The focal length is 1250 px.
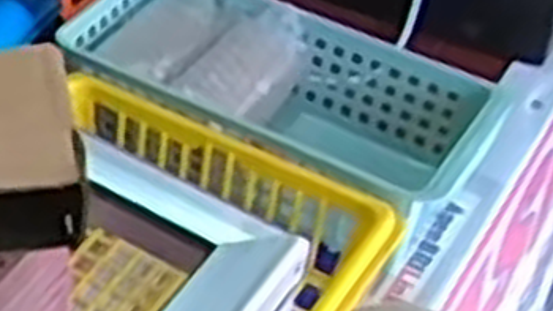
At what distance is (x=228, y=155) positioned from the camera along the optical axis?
0.822 metres

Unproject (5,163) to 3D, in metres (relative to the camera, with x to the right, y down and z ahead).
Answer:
(-0.102, 0.003, 0.467)

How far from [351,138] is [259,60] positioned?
0.093 m

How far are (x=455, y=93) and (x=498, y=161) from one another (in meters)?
0.085

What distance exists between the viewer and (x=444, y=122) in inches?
35.27

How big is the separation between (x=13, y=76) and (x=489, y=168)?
1.663 ft

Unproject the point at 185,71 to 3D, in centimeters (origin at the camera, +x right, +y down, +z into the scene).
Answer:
(-6.3, -5.8, 87.2)

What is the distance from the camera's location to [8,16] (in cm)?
88.5

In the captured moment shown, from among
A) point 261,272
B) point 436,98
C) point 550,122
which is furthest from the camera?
point 550,122

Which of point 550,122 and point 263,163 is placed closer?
point 263,163

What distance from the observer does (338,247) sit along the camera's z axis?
0.848 m

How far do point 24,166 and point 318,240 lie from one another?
1.321 feet

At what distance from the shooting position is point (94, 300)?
781 millimetres

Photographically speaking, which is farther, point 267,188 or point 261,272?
point 267,188

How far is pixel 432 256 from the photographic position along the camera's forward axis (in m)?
0.865

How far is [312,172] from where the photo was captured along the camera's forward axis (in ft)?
2.617

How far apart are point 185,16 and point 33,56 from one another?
0.433m

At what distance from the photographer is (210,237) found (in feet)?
1.724

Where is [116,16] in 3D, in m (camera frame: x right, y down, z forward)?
(-0.117, -0.102, 0.913)

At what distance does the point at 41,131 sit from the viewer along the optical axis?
47.7 centimetres

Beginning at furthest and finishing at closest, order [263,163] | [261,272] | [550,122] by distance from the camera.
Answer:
[550,122], [263,163], [261,272]

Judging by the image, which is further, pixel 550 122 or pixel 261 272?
pixel 550 122

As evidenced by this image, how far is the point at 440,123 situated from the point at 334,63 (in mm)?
87
